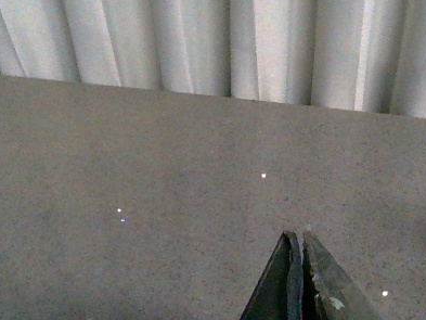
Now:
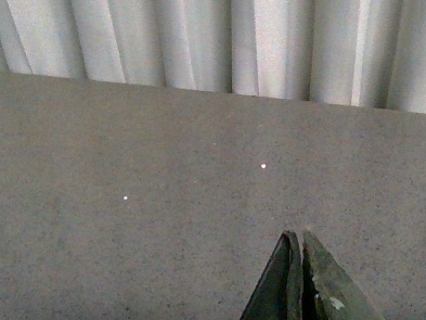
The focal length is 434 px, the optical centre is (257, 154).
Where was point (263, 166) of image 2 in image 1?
[264, 176]
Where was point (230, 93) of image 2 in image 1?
[229, 98]
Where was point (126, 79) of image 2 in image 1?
[121, 82]
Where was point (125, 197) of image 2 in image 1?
[119, 210]
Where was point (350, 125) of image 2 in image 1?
[353, 131]
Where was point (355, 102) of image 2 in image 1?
[358, 107]
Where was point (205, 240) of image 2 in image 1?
[202, 256]
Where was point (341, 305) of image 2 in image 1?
on the gripper
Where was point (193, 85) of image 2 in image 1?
[190, 88]
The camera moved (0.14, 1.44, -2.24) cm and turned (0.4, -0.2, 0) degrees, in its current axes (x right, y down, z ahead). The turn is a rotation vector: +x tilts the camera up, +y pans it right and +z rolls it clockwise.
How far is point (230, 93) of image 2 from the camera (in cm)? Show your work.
Same point in image 1: (229, 98)
Lens distortion: small
Corrected for the turn = (229, 98) rotated by (-0.4, 0.2, 0) degrees = (231, 101)
Shift in y = 101 − 93 = 8 px, too small to triangulate
Estimated depth ≈ 74.1 cm
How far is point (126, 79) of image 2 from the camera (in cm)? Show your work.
Same point in image 1: (121, 82)
Lens distortion: small
Corrected for the turn = (121, 82) rotated by (-0.4, 0.2, 0) degrees = (123, 85)
Shift in y = 85 − 79 = 6 px, too small to triangulate
Estimated depth ≈ 75.1 cm
